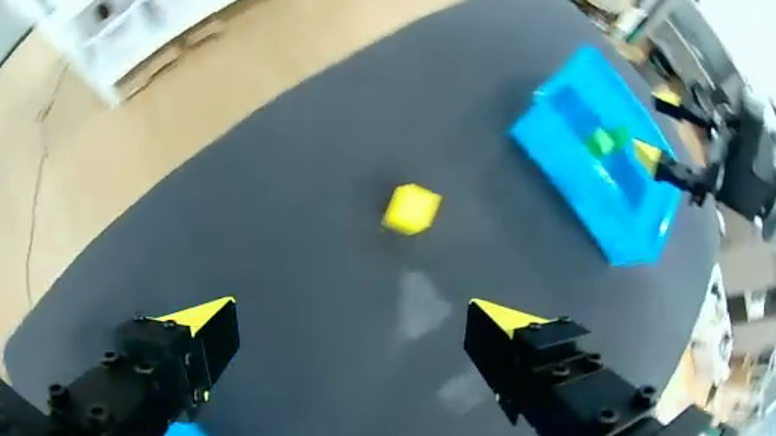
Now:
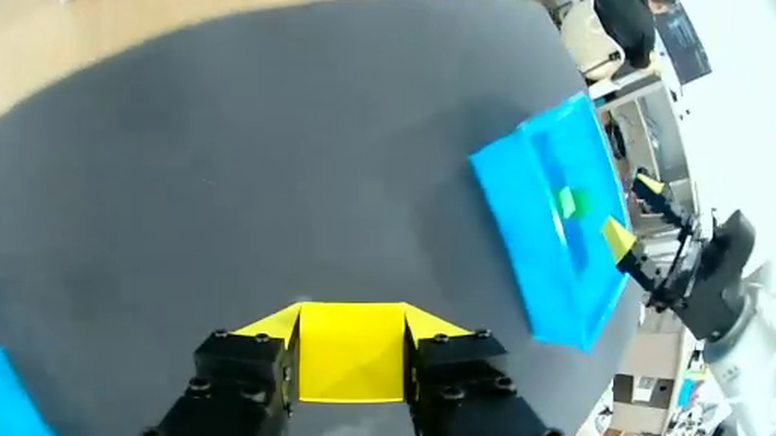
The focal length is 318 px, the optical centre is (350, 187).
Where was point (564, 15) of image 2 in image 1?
out of view
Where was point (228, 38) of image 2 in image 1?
[303, 101]
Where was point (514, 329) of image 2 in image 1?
[591, 262]
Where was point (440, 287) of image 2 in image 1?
[515, 238]
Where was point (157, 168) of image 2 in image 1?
[284, 205]
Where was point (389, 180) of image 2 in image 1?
[453, 167]
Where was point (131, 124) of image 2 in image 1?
[254, 180]
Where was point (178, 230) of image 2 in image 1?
[311, 243]
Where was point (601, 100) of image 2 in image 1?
[635, 31]
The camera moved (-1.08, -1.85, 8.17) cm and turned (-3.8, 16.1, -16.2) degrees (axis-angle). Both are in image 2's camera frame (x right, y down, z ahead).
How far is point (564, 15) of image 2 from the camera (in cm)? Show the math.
In image 1: out of view, so can't triangulate
Estimated depth ≈ 124.6 cm
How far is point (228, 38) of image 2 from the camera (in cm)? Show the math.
In image 1: (303, 101)
Lens distortion: too large to triangulate
Estimated depth ≈ 21.7 cm
